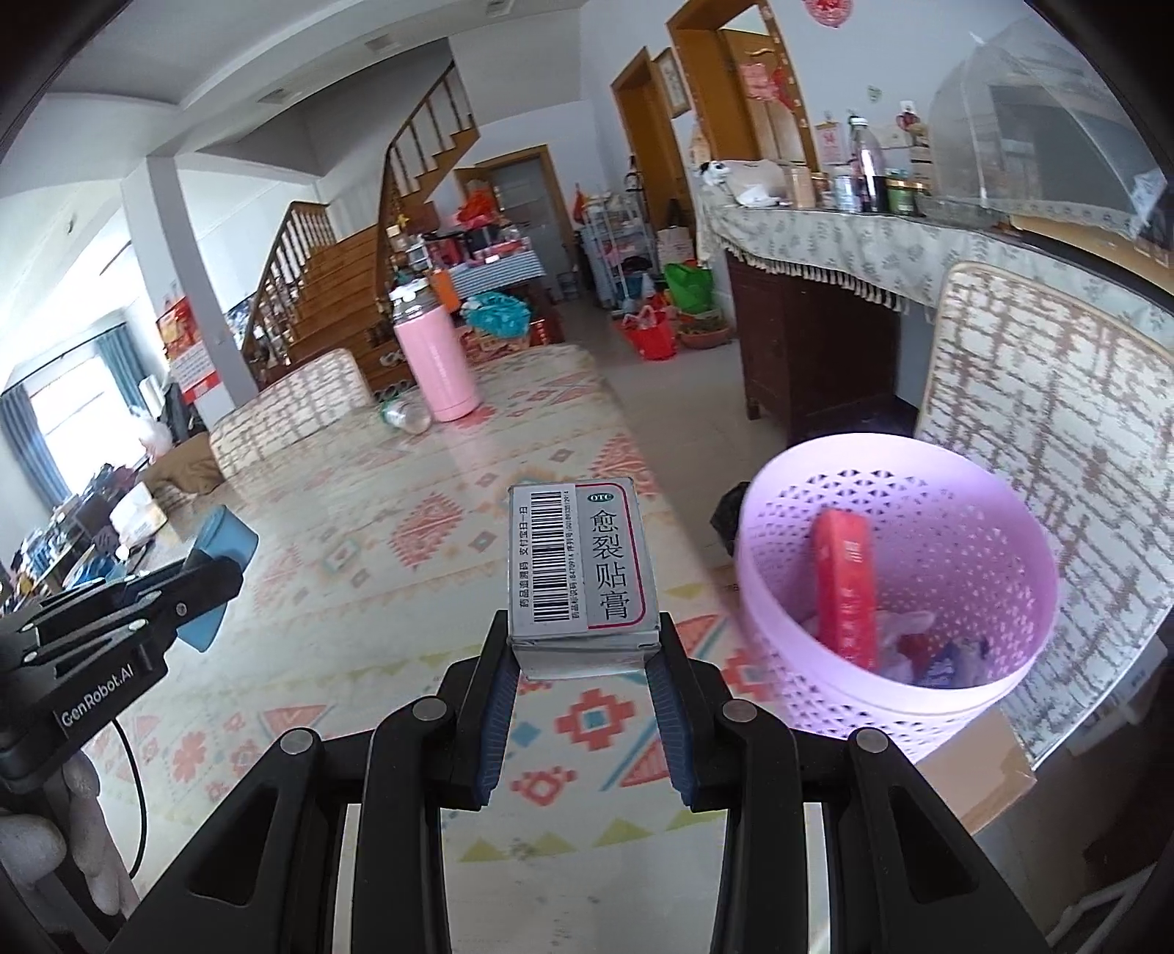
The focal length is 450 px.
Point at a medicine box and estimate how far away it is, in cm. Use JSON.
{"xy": [577, 569], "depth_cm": 10.5}
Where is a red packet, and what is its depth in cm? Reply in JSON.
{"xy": [844, 580], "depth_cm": 27.0}
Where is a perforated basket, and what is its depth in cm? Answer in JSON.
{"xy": [903, 705], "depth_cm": 14.0}
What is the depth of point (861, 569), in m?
0.274
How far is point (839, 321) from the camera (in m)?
1.219
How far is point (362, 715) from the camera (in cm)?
22.8
